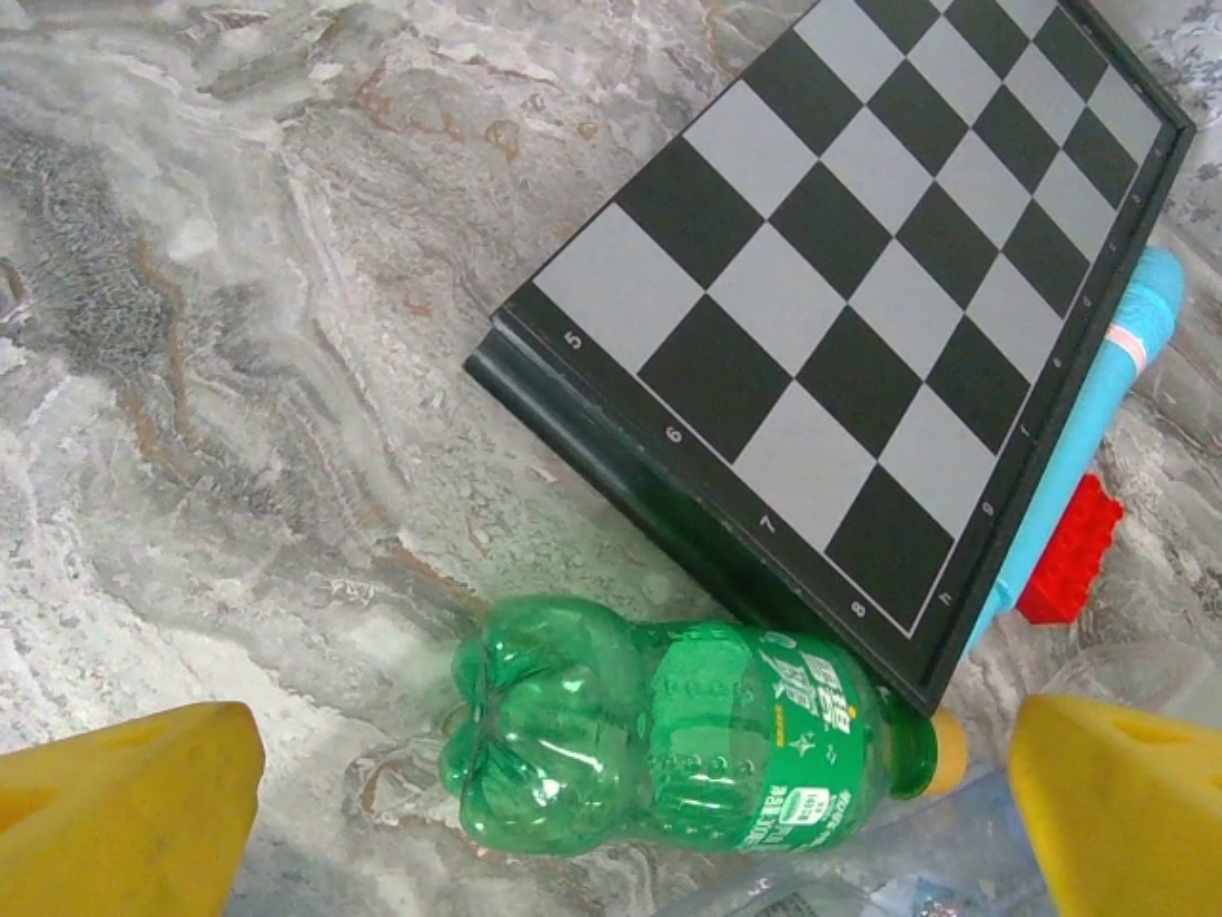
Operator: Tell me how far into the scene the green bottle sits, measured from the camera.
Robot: Approximately 180 millimetres
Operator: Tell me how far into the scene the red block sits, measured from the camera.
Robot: Approximately 296 millimetres
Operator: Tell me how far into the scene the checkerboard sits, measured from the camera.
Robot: Approximately 253 millimetres
